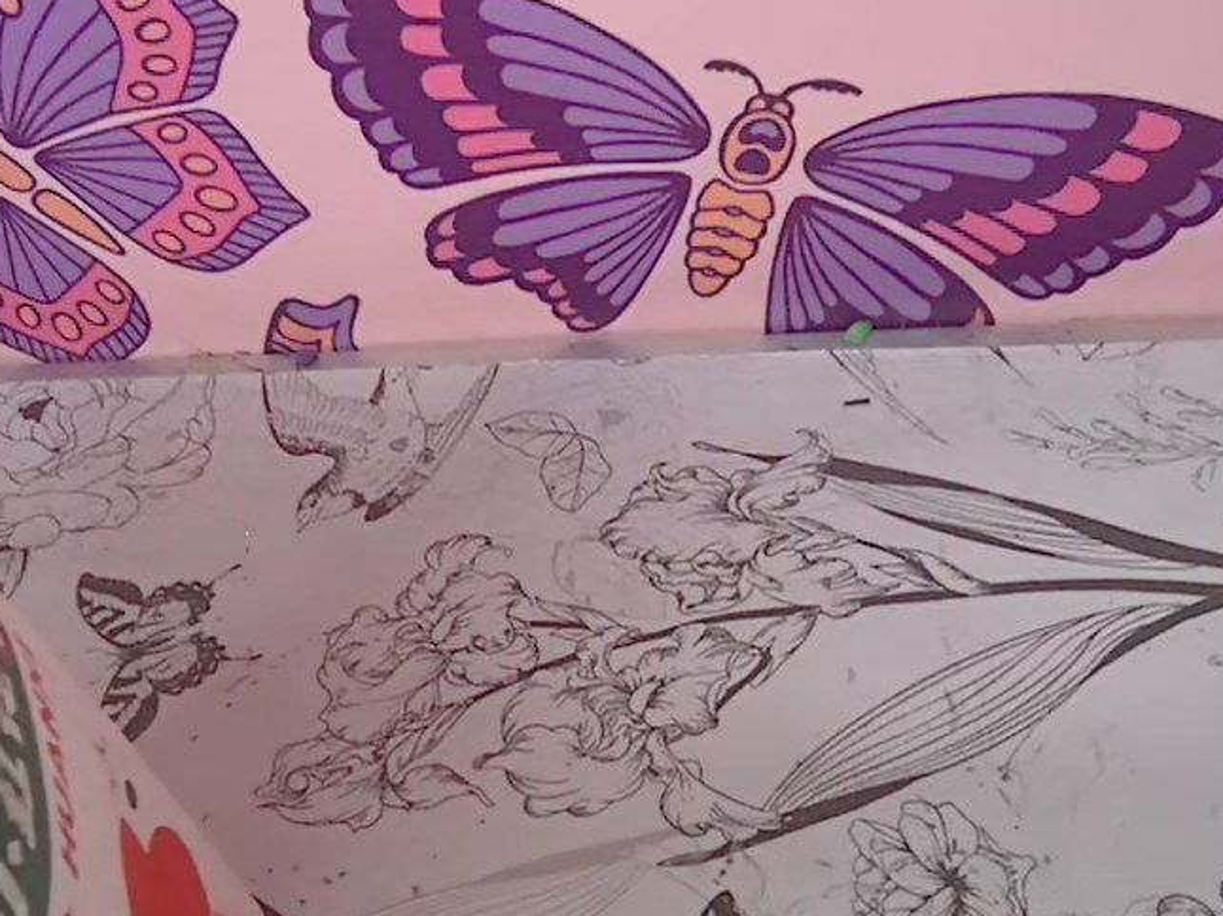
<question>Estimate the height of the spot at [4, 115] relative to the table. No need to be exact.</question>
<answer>10 cm</answer>
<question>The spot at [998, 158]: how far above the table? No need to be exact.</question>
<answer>6 cm</answer>
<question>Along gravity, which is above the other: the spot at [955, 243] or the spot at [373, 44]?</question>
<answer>The spot at [373, 44]</answer>
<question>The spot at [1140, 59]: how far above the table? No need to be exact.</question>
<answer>9 cm</answer>
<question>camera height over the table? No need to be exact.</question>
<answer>36 cm</answer>
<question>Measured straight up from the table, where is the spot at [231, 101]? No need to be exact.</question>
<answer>10 cm</answer>
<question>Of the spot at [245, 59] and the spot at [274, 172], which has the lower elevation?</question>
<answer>The spot at [274, 172]</answer>
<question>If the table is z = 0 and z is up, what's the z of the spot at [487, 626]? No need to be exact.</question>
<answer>0 cm</answer>
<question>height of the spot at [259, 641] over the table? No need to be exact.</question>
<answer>0 cm</answer>
